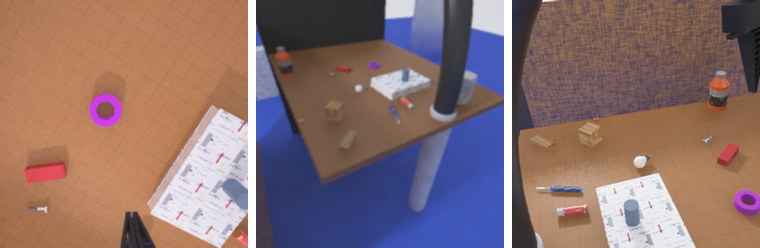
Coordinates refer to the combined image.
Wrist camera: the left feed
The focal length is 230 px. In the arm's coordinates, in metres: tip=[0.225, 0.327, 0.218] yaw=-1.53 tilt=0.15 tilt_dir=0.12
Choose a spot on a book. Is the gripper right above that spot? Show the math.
Book: at (207, 171)
Going straight down, the gripper lands at: (114, 121)
Error right in the image: about 0.157 m
Error up in the image: about -0.081 m
Image right, in the arm's axes = (cos(yaw), sin(yaw)) = (cos(-1.53), sin(-1.53)) = (0.041, -0.999)
Image up, in the arm's axes = (-sin(yaw), cos(yaw)) = (0.999, 0.041)
Move = error right * image right + error up * image up = 0.157 * (0.041, -0.999) + (-0.081) * (0.999, 0.041) = (-0.074, -0.160) m
Target = tip + move = (0.225, 0.327) + (-0.074, -0.160) = (0.151, 0.167) m
Distance to move = sqrt((-0.074)^2 + (-0.160)^2) = 0.176 m
Lined up (within 0.02 m)? 0.176 >= 0.02, so no
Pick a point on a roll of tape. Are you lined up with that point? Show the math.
Roll of tape: at (102, 119)
Going straight down, the gripper lands at: (114, 121)
Error right in the image: about -0.022 m
Error up in the image: about 0.009 m
Image right, in the arm's axes = (cos(yaw), sin(yaw)) = (cos(-1.53), sin(-1.53)) = (0.041, -0.999)
Image up, in the arm's axes = (-sin(yaw), cos(yaw)) = (0.999, 0.041)
Move = error right * image right + error up * image up = -0.022 * (0.041, -0.999) + 0.009 * (0.999, 0.041) = (0.008, 0.022) m
Target = tip + move = (0.225, 0.327) + (0.008, 0.022) = (0.233, 0.349) m
Distance to move = sqrt(0.008^2 + 0.022^2) = 0.023 m
Lined up (within 0.02 m)? 0.023 >= 0.02, so no
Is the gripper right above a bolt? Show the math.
Bolt: at (39, 208)
Going straight down, the gripper lands at: (114, 121)
Error right in the image: about -0.148 m
Error up in the image: about -0.168 m
Image right, in the arm's axes = (cos(yaw), sin(yaw)) = (cos(-1.53), sin(-1.53)) = (0.041, -0.999)
Image up, in the arm's axes = (-sin(yaw), cos(yaw)) = (0.999, 0.041)
Move = error right * image right + error up * image up = -0.148 * (0.041, -0.999) + (-0.168) * (0.999, 0.041) = (-0.174, 0.141) m
Target = tip + move = (0.225, 0.327) + (-0.174, 0.141) = (0.051, 0.468) m
Distance to move = sqrt((-0.174)^2 + 0.141^2) = 0.224 m
Lined up (within 0.02 m)? 0.224 >= 0.02, so no
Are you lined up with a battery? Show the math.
Battery: at (246, 239)
Going straight down, the gripper lands at: (114, 121)
Error right in the image: about 0.247 m
Error up in the image: about -0.227 m
Image right, in the arm's axes = (cos(yaw), sin(yaw)) = (cos(-1.53), sin(-1.53)) = (0.041, -0.999)
Image up, in the arm's axes = (-sin(yaw), cos(yaw)) = (0.999, 0.041)
Move = error right * image right + error up * image up = 0.247 * (0.041, -0.999) + (-0.227) * (0.999, 0.041) = (-0.217, -0.256) m
Target = tip + move = (0.225, 0.327) + (-0.217, -0.256) = (0.008, 0.071) m
Distance to move = sqrt((-0.217)^2 + (-0.256)^2) = 0.336 m
Lined up (within 0.02 m)? 0.336 >= 0.02, so no
